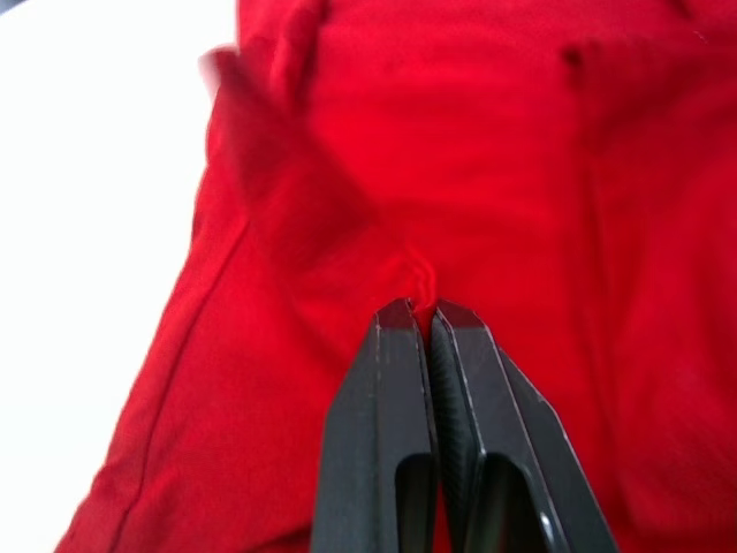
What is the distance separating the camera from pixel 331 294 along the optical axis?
111 mm

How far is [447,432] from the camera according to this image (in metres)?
0.069

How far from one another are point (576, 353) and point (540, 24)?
0.137 meters

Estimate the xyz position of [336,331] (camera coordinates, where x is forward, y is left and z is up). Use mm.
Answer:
(105, 7, -13)

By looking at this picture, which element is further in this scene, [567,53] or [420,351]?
[567,53]

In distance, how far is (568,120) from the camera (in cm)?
14.9

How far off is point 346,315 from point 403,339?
0.113 feet

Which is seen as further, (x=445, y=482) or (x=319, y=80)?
(x=319, y=80)

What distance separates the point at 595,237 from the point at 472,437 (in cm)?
8.8

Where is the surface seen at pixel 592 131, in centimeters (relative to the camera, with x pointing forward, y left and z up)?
(14.6, -7.2, 4.6)

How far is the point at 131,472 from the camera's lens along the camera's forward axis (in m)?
0.107

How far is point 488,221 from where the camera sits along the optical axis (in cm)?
12.6

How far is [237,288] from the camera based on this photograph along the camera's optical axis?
12.6 cm

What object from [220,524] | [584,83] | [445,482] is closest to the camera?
[445,482]

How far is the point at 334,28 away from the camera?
0.632ft

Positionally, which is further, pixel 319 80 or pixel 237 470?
pixel 319 80

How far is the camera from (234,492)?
0.324 feet

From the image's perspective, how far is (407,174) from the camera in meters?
0.139

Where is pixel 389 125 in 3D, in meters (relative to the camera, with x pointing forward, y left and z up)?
(0.159, -0.007, 0.053)

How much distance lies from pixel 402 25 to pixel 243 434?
169 millimetres

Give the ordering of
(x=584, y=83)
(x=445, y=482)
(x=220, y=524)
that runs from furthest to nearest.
(x=584, y=83)
(x=220, y=524)
(x=445, y=482)

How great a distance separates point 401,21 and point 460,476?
0.609 ft
